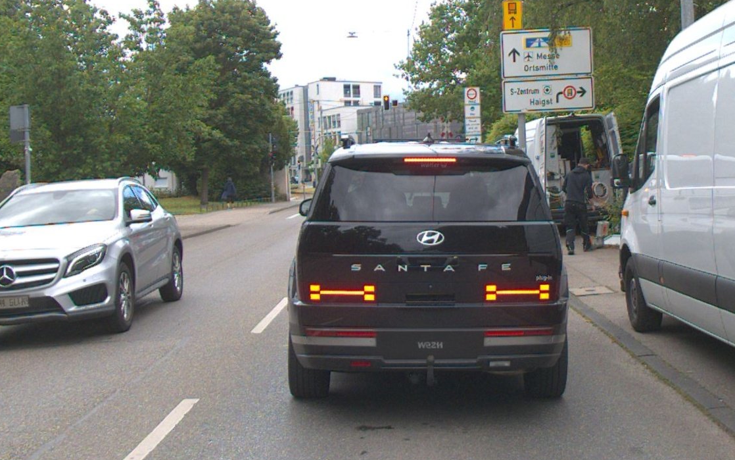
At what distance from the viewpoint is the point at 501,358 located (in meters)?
6.43

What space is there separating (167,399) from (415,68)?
5571 centimetres

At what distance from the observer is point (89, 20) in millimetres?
33490

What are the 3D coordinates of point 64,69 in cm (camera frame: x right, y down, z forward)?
(-896, -453, 3186)

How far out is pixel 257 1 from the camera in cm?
6170

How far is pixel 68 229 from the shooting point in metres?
11.2

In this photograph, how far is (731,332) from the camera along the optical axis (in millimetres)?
7243

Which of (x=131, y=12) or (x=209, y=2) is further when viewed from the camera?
(x=209, y=2)

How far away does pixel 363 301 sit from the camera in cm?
648

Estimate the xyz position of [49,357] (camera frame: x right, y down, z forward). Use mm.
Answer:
(-2793, 1061, 9617)

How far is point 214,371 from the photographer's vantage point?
8463 millimetres

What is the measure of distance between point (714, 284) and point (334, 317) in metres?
2.74

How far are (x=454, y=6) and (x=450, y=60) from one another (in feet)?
10.3

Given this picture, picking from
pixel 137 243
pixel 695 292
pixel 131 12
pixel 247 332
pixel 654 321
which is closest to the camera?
pixel 695 292

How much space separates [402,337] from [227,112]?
53.1 meters

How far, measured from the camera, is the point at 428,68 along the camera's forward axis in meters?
65.4

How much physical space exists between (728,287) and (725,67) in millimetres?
1433

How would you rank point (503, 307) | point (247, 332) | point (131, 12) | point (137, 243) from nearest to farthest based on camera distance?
point (503, 307)
point (247, 332)
point (137, 243)
point (131, 12)

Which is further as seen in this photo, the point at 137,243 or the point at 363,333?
the point at 137,243

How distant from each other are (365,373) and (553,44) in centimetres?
1694

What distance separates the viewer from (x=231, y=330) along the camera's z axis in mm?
10668

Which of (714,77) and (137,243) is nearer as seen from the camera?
(714,77)

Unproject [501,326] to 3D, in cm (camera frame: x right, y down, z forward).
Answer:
(81, 56, 640)
